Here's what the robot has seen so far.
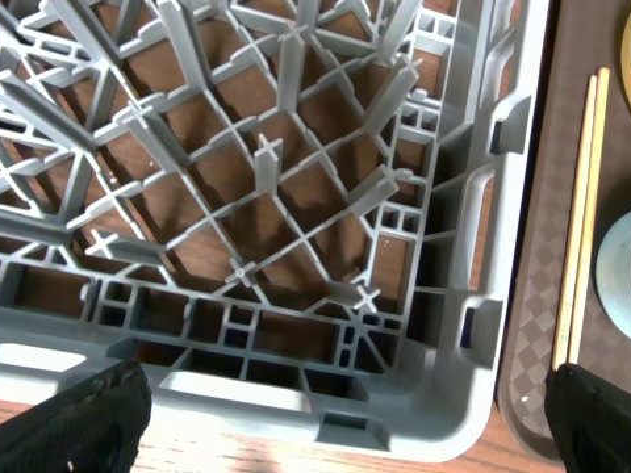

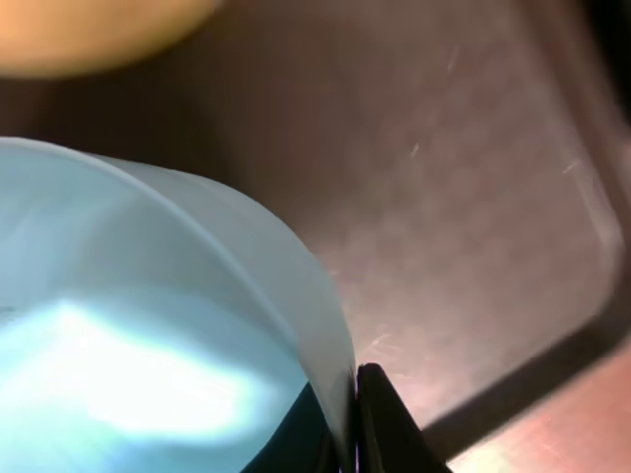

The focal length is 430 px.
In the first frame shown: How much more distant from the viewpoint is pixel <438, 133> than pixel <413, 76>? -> 7 cm.
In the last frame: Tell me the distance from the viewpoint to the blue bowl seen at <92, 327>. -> 12 cm.
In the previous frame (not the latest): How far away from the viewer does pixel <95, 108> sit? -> 26 cm.
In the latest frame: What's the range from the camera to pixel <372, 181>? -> 19 cm.
